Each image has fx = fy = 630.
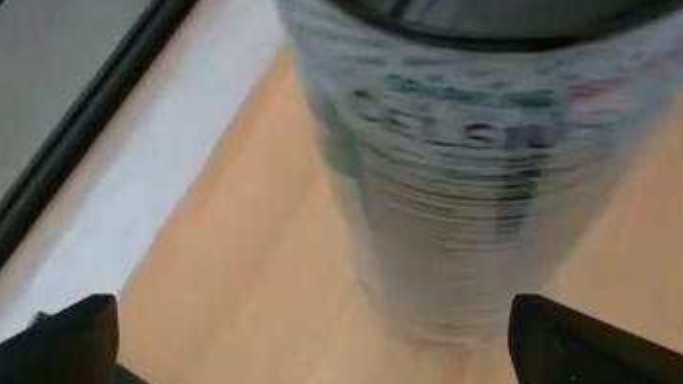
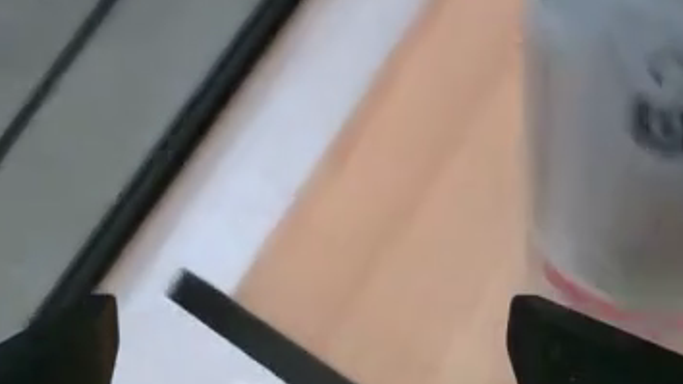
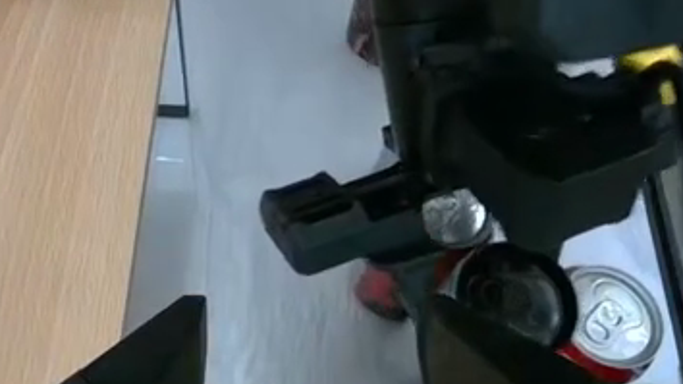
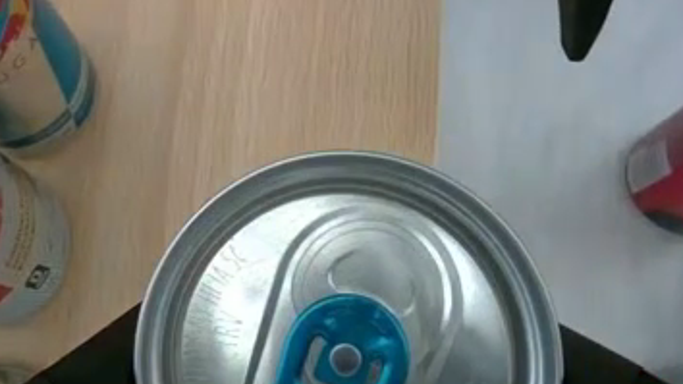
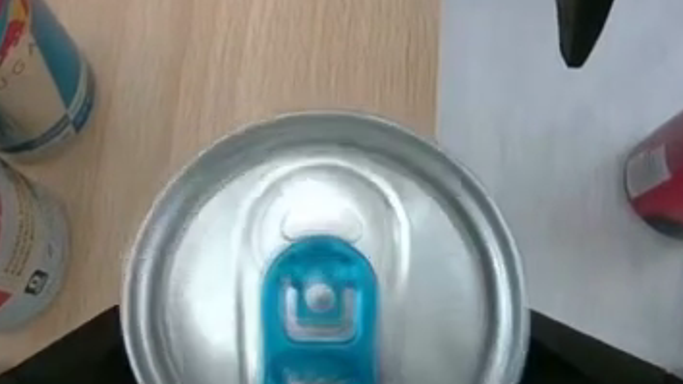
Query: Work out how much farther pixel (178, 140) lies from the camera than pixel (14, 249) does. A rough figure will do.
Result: 58 mm.
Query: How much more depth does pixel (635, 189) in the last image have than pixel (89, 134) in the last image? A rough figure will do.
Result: 146 mm.
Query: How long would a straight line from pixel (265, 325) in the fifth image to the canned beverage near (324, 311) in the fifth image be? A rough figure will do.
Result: 8 mm.
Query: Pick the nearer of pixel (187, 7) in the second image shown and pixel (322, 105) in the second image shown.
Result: Pixel (322, 105) in the second image shown.
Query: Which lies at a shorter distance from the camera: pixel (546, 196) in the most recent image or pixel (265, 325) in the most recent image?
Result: Pixel (265, 325) in the most recent image.
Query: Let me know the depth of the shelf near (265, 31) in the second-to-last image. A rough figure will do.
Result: 237 mm.
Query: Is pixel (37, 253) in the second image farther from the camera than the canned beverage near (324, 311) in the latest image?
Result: Yep.
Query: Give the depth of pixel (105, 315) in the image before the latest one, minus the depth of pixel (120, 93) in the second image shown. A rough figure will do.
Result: -1439 mm.
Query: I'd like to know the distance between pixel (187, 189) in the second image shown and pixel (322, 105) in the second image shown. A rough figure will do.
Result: 111 mm.
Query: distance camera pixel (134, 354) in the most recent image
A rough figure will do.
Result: 78 mm.
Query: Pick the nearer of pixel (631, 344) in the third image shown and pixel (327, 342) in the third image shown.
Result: Pixel (631, 344) in the third image shown.
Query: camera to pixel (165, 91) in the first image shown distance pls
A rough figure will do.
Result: 433 mm.
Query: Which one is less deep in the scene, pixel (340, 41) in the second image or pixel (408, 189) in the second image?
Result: Pixel (408, 189) in the second image.
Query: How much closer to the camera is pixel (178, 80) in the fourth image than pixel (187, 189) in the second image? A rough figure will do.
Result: 200 mm.
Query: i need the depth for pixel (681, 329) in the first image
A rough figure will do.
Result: 194 mm.
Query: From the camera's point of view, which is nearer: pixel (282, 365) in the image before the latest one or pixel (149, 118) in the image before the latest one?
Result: Pixel (282, 365) in the image before the latest one.
